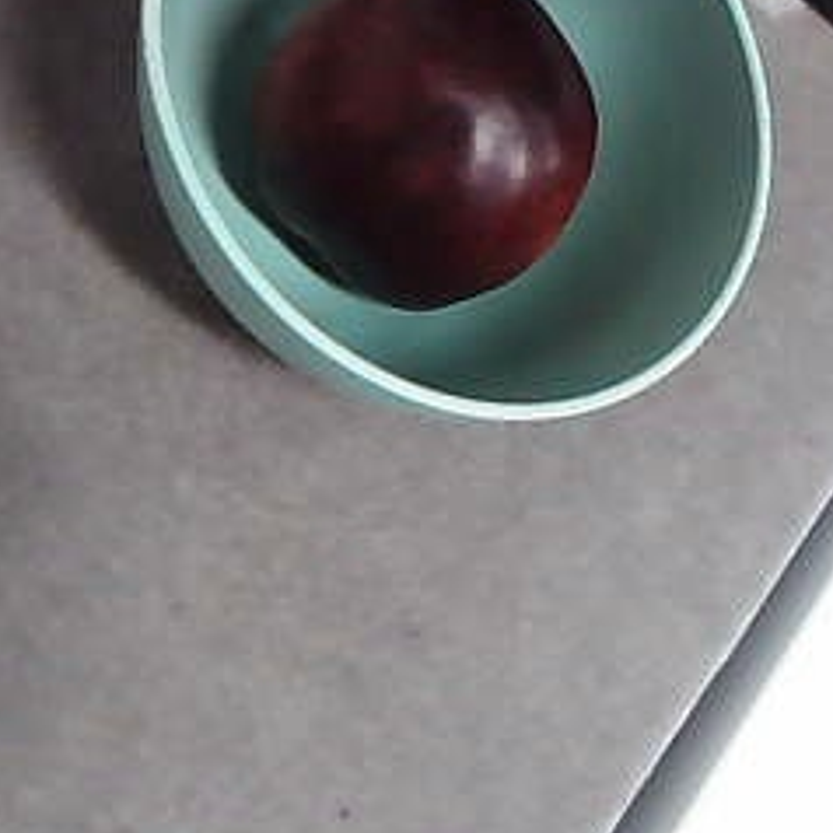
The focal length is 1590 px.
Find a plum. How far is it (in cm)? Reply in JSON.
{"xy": [425, 131], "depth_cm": 27.1}
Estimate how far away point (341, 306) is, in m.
0.314
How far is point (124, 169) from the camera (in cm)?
30.6
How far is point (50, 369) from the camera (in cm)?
29.4
